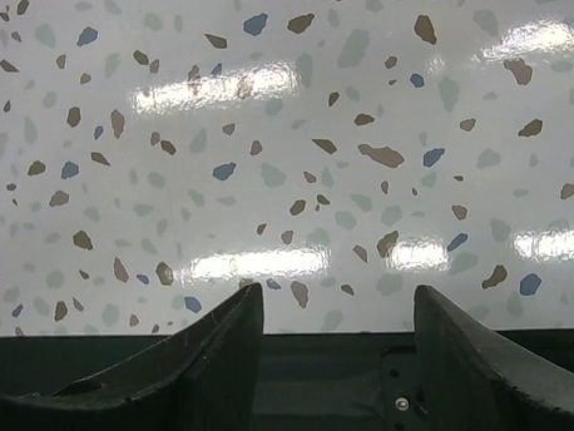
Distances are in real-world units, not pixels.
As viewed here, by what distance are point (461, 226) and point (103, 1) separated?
30.3 centimetres

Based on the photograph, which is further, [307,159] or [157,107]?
[157,107]

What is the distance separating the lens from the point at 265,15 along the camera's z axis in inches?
13.38

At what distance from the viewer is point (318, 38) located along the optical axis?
32.9 centimetres

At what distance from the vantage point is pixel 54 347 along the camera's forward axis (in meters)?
0.444

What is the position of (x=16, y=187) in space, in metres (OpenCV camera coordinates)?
(-0.222, -0.023, 0.433)

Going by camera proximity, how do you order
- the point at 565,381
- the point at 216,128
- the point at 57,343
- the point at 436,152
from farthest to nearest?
1. the point at 57,343
2. the point at 216,128
3. the point at 436,152
4. the point at 565,381

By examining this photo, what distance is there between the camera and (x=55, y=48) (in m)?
0.401

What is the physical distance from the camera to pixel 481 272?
1.021 ft

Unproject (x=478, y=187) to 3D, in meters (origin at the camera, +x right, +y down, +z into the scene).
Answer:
(0.122, -0.018, 0.306)

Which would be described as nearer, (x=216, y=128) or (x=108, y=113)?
(x=216, y=128)

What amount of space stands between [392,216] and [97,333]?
0.883 ft

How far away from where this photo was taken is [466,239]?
0.312 meters

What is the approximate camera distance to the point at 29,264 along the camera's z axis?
441 millimetres

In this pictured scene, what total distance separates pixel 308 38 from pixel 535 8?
0.141 metres

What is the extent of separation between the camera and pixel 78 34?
392 mm

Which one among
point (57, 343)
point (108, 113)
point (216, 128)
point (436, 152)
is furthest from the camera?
point (57, 343)

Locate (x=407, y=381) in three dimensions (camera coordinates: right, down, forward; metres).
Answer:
(0.083, 0.114, 0.328)

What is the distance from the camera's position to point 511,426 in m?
0.060

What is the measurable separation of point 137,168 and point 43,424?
0.361 metres

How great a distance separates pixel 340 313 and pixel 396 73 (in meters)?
0.169

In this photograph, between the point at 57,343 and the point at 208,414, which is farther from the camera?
the point at 57,343

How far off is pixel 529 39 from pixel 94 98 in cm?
31.1
